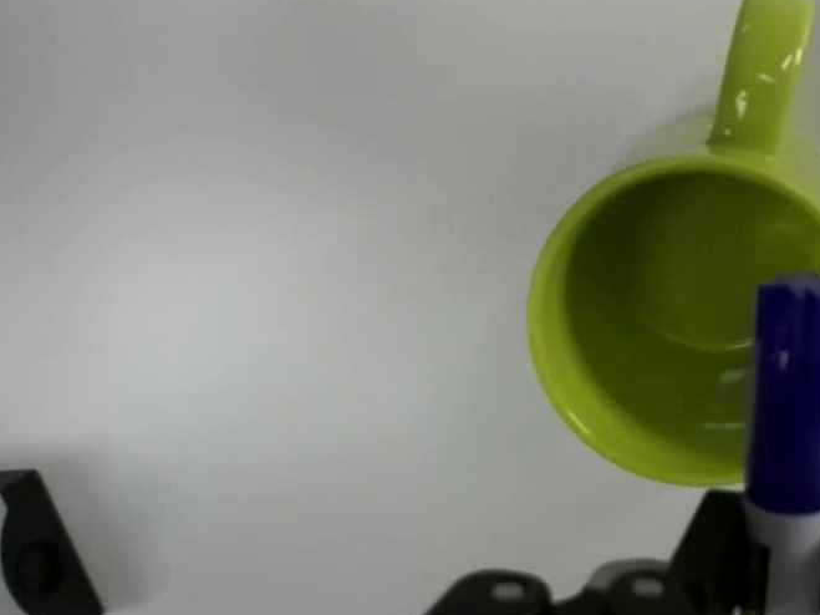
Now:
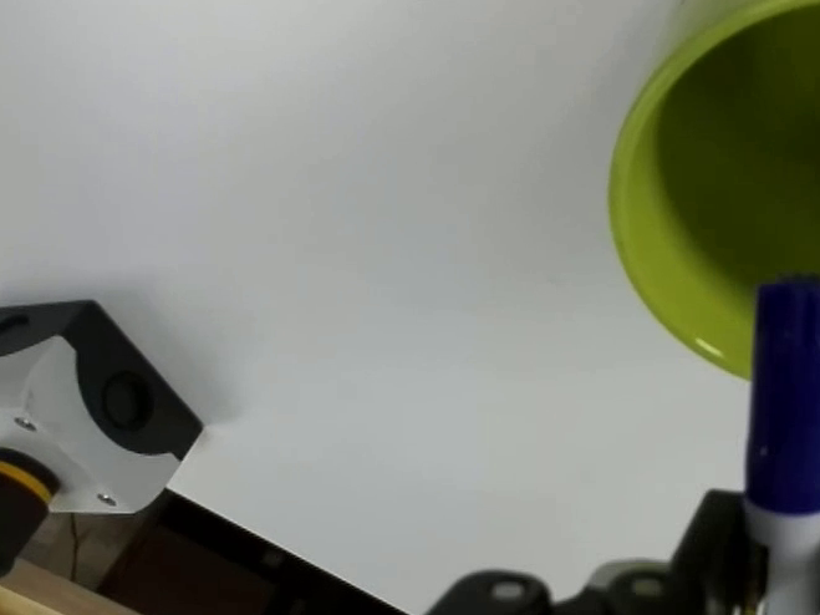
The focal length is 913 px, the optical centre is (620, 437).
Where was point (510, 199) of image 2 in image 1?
[441, 386]
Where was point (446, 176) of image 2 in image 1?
[389, 363]
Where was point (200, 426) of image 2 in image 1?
[101, 611]
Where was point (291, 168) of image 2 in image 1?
[258, 351]
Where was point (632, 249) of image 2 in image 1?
[540, 348]
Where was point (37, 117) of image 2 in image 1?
[46, 295]
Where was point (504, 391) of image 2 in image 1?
[410, 573]
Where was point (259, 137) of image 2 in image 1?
[237, 323]
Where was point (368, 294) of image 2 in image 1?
[301, 470]
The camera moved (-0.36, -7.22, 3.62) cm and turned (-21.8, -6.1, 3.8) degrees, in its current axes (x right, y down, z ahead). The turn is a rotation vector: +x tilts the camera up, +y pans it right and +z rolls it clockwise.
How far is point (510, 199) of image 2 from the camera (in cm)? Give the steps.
Match in image 1: (441, 386)
Lens distortion: small
Corrected for the turn = (441, 386) rotated by (21.8, 6.1, -3.8) degrees = (513, 26)
Disparity in y = 26 − 199 = -173 px
Pixels from centre = 26 − 437 = -411 px
Depth = (focal length × move down − pixels from centre × move ahead) / disparity = (913 × (-7.22) − (-411) × 3.62) / (-173) = (-6591.86 − (-1487.82)) / (-173) = -5104.04 / (-173) = 29.5 cm
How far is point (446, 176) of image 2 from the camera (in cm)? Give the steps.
Match in image 1: (389, 363)
Lens distortion: small
Corrected for the turn = (389, 363) rotated by (21.8, 6.1, -3.8) degrees = (455, 4)
Disparity in y = 4 − 176 = -172 px
Pixels from centre = 4 − 437 = -433 px
Depth = (focal length × move down − pixels from centre × move ahead) / disparity = (913 × (-7.22) − (-433) × 3.62) / (-172) = (-6591.86 − (-1567.46)) / (-172) = -5024.4 / (-172) = 29.2 cm
